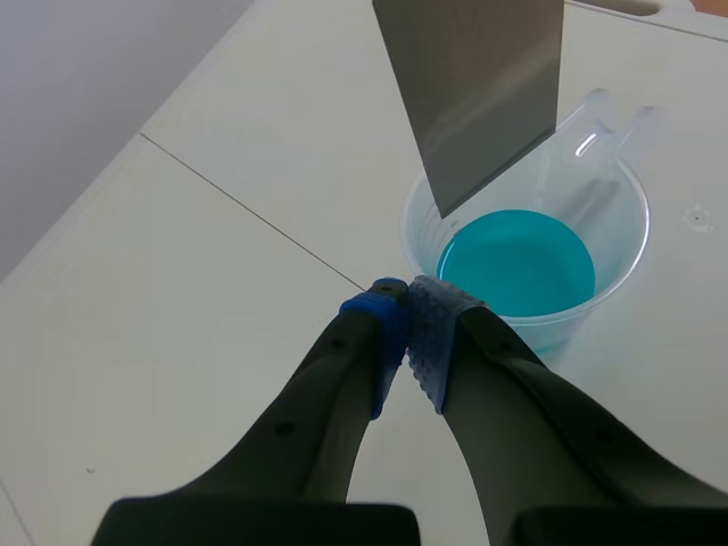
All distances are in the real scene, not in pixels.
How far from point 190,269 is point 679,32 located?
362 mm

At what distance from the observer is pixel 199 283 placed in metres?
0.318

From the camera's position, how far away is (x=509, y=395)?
0.081m

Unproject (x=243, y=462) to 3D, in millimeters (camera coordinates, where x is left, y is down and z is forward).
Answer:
(18, 26, 63)

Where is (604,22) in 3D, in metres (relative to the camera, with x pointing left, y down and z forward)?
(-0.161, -0.177, 0.301)

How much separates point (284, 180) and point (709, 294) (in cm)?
26.9

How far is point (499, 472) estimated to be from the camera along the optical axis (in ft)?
0.279

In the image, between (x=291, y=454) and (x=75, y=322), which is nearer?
(x=291, y=454)

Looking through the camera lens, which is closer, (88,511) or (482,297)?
(482,297)

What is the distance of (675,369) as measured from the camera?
0.706ft

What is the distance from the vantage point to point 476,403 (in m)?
0.095

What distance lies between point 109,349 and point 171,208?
116 millimetres

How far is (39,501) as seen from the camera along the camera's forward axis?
288mm

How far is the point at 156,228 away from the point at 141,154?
0.280 feet

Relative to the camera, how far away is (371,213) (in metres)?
0.298

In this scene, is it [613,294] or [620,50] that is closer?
[613,294]

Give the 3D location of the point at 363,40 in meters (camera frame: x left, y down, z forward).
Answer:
(0.003, -0.196, 0.361)

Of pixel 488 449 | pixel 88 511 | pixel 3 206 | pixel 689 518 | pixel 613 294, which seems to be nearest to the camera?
pixel 689 518

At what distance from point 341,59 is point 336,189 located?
0.124 m

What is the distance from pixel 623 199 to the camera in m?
0.205

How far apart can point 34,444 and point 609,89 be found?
0.450m

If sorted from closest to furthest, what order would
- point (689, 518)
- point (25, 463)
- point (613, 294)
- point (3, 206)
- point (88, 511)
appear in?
point (689, 518) < point (613, 294) < point (88, 511) < point (25, 463) < point (3, 206)

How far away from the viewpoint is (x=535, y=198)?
0.228 m
